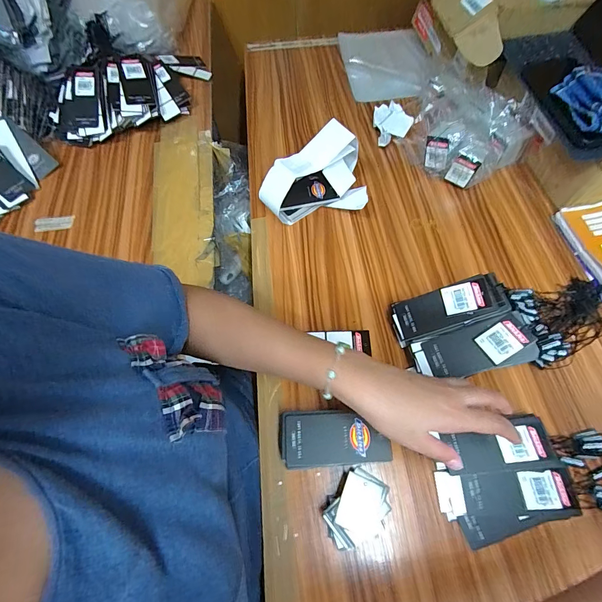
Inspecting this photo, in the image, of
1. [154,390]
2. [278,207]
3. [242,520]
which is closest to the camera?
[154,390]

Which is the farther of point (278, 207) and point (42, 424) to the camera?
point (278, 207)

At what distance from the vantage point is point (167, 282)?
1.034 feet

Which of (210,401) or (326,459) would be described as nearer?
(210,401)

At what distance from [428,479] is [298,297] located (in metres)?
0.27

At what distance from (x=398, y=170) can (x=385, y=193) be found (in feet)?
0.18

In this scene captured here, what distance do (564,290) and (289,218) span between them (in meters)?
0.40

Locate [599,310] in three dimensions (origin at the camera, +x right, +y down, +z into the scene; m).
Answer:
(0.393, 0.012, 0.444)

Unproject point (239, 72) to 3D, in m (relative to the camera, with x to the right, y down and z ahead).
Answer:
(-0.191, -0.711, 1.047)

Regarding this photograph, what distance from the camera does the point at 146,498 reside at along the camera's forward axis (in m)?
0.20

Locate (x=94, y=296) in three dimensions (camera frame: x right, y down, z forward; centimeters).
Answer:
(-14.2, -0.3, 23.2)

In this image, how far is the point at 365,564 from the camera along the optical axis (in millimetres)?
339

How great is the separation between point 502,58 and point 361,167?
0.28 meters

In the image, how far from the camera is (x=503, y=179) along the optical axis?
0.55 meters

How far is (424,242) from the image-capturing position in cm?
51.6

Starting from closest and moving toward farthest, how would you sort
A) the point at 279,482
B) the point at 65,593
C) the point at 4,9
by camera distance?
the point at 65,593
the point at 279,482
the point at 4,9

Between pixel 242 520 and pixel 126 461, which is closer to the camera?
pixel 126 461

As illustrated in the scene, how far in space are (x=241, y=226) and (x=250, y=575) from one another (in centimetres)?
53.8

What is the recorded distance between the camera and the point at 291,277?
0.50 metres

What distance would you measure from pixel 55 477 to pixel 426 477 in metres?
0.35

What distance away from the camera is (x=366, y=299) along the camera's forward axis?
18.60 inches

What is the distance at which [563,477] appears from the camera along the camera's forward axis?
0.35 meters

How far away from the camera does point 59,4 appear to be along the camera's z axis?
64.9 centimetres
